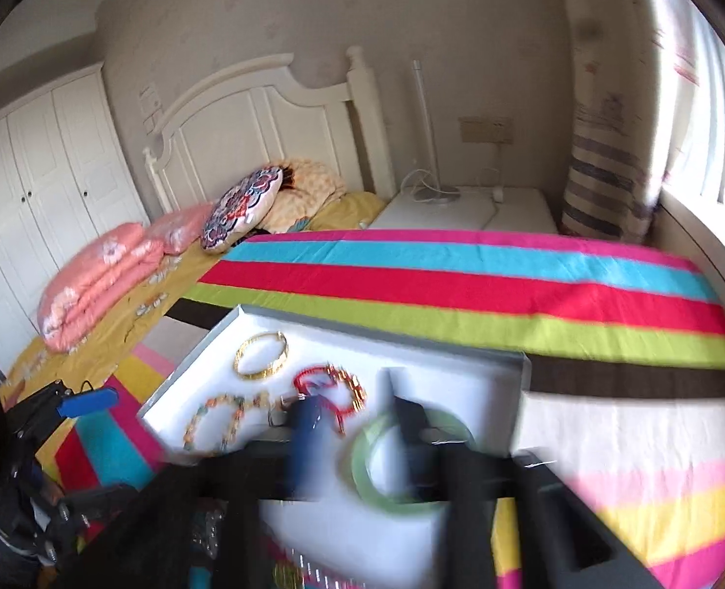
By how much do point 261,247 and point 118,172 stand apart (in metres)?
2.131

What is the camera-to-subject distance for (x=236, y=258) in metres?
0.521

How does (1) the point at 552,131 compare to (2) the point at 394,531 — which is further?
(1) the point at 552,131

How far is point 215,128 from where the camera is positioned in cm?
116.1

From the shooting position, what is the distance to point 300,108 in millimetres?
988

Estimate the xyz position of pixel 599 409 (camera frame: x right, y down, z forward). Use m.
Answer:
(0.181, 0.085, 0.164)

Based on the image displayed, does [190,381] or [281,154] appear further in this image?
[281,154]

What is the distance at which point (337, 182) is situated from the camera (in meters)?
1.095

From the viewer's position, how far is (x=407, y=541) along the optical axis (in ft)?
0.433

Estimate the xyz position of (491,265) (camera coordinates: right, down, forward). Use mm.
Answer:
(154, -35, 337)

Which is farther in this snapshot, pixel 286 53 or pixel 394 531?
pixel 286 53

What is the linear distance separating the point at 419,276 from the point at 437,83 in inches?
32.93

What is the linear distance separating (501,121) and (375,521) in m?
1.062

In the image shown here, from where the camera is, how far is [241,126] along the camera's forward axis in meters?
1.117

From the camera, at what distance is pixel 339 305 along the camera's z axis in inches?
13.32

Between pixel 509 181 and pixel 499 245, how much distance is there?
28.24 inches

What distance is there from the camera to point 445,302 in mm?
304

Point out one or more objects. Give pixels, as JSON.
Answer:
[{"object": "green bangle", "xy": [402, 462]}]
